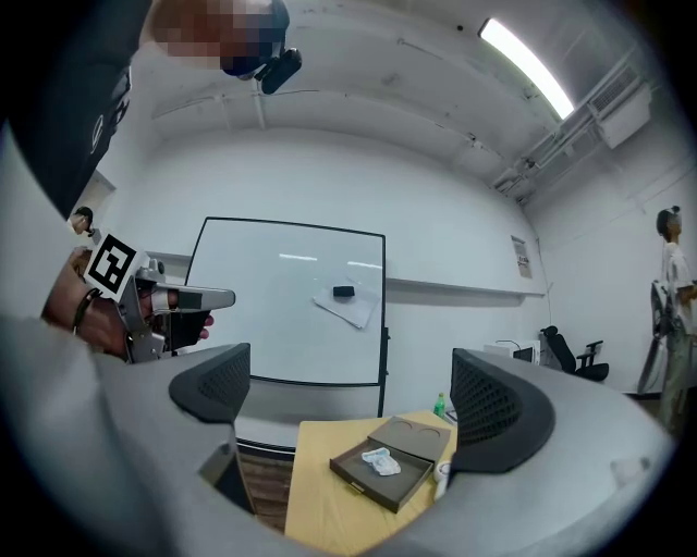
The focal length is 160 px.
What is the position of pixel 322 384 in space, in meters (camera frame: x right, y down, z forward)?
(-0.135, 0.569, 0.757)

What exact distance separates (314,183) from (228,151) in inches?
44.43

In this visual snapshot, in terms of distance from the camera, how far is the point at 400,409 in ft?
3.44

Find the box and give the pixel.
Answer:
[398, 489]

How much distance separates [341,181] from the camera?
135.8 cm

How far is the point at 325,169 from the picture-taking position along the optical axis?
1372mm

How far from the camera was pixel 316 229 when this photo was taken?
3.242 ft

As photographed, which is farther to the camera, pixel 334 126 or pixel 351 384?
pixel 334 126

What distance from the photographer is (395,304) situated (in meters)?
1.30

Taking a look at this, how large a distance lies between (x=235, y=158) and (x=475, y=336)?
117.97 inches

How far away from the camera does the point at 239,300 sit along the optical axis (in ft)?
2.61

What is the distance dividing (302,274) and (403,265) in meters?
0.75

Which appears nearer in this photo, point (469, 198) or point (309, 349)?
point (309, 349)

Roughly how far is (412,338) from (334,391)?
713 mm

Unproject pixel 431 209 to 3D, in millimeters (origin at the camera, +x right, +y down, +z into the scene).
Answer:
(827, -659, 1471)

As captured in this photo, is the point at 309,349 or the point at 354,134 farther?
the point at 354,134

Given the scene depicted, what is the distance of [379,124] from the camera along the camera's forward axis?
1.50 metres

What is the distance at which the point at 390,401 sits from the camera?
1.06m
